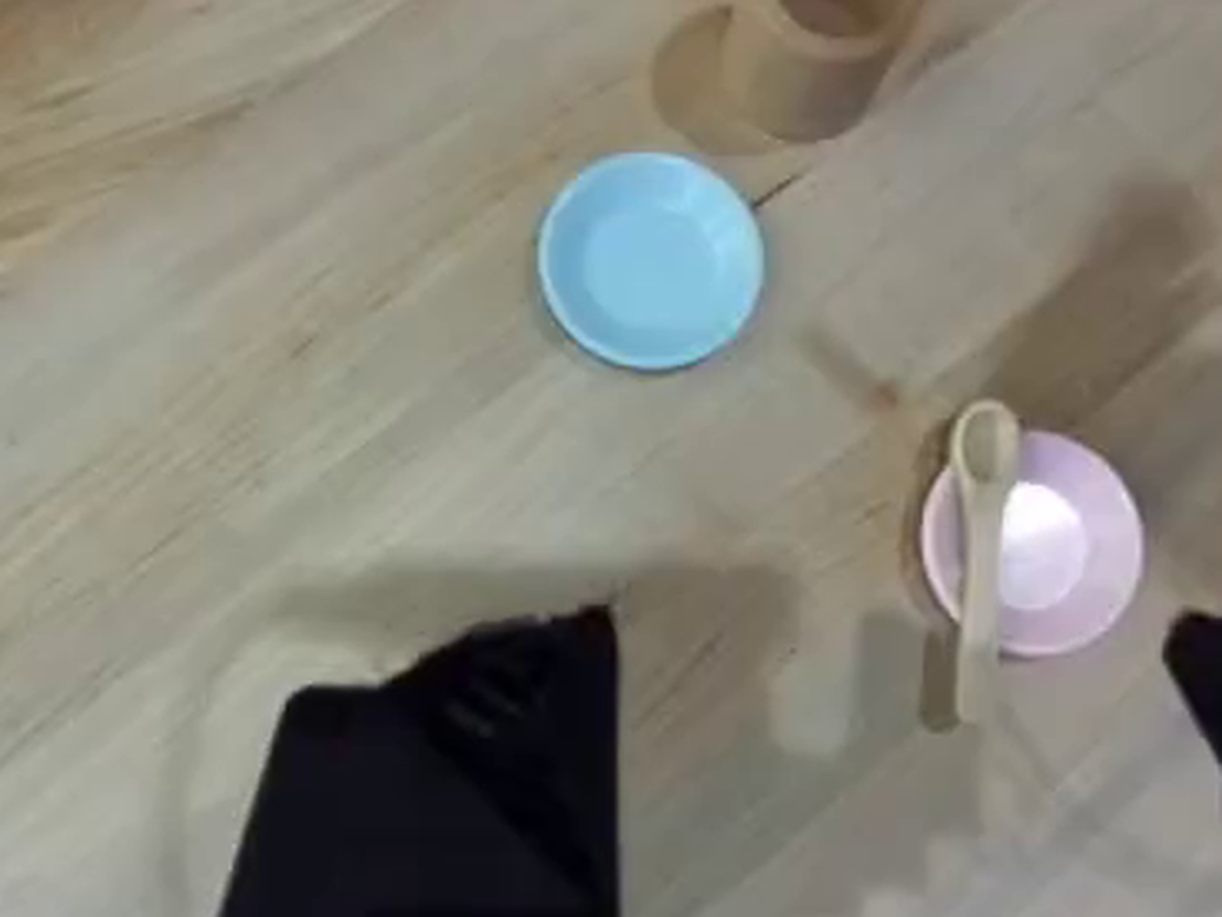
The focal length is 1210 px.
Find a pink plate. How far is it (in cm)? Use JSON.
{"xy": [1070, 533], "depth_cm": 43.0}
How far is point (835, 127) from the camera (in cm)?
44.2
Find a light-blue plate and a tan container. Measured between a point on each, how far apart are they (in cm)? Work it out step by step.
Light-blue plate: pixel (649, 254), depth ~ 43.3 cm
Tan container: pixel (825, 4), depth ~ 41.2 cm
Gap in the image plane ~ 10.0 cm
Depth gap = 43.3 - 41.2 = 2.1 cm
Distance = sqrt(gap in the image plane**2 + depth gap**2) = sqrt(10.0**2 + 2.1**2) = 10.2 cm
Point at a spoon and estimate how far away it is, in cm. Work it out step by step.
Pixel: (987, 436)
Edges: (984, 403), (984, 715)
Span in pixels = 715 - 403 = 312 px
True span ~ 10.9 cm
Depth = focal length * true span / span in pixels = 1210 * 10.9 / 312 = 42.3 cm
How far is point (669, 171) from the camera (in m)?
0.430
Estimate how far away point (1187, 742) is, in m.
0.429
